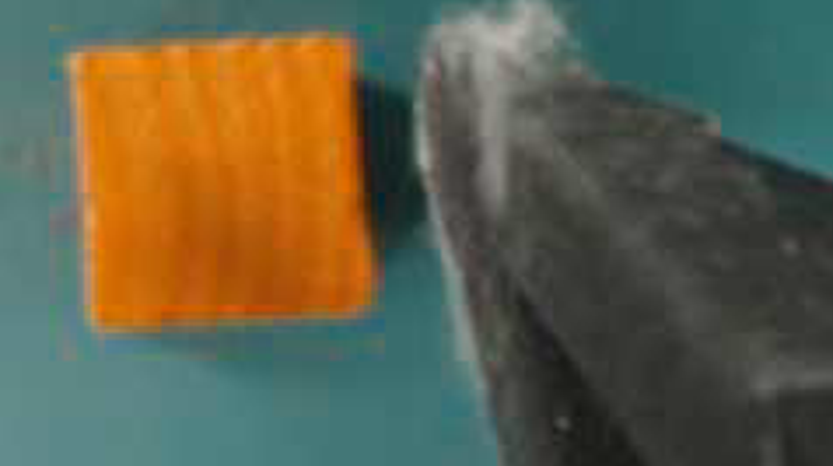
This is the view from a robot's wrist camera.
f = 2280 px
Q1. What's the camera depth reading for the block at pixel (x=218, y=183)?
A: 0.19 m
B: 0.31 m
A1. A

